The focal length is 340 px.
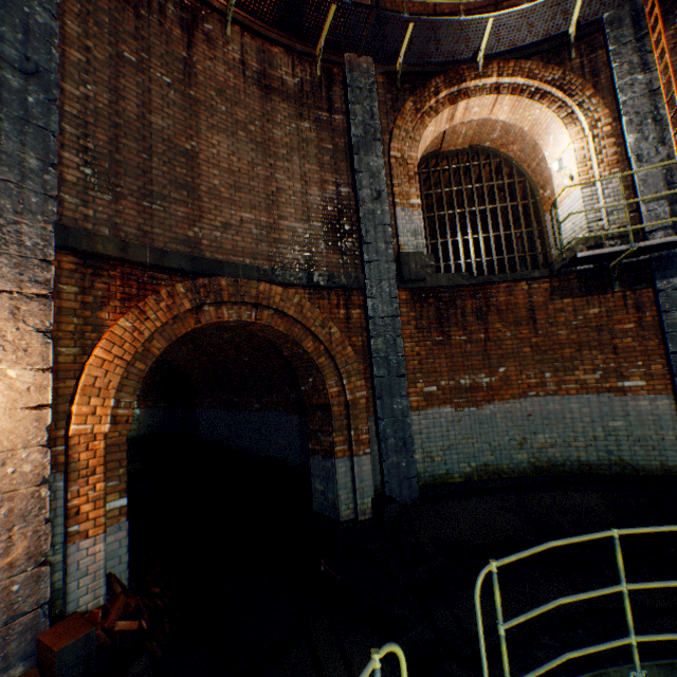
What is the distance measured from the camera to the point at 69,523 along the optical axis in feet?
11.8

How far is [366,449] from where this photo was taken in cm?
628

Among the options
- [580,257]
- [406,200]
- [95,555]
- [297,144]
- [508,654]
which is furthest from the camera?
[406,200]

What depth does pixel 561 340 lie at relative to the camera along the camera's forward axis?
6871 mm

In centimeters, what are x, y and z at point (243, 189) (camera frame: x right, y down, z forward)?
(-167, -263, 598)

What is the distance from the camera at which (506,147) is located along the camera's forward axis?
9883 millimetres

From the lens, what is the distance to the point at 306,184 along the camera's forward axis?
22.0 feet

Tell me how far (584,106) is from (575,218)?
2236 millimetres

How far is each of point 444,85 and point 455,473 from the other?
8.44m

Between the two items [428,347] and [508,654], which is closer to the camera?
[508,654]

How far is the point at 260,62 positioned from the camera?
6.58 meters

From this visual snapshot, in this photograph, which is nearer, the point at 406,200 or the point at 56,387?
the point at 56,387

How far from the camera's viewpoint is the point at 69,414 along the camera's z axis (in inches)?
150

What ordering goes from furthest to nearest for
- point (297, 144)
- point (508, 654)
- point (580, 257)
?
1. point (297, 144)
2. point (580, 257)
3. point (508, 654)

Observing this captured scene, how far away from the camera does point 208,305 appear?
17.4 ft

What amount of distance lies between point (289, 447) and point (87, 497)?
5.40 metres

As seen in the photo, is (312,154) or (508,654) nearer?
(508,654)

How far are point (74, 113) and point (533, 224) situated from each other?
1059 centimetres

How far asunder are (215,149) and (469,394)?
6562 millimetres

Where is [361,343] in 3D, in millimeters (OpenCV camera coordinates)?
(448, 94, 6668)

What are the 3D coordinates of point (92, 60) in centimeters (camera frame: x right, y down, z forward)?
(-330, -372, 454)

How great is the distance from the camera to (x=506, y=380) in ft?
22.8

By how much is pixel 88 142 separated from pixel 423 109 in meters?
6.61
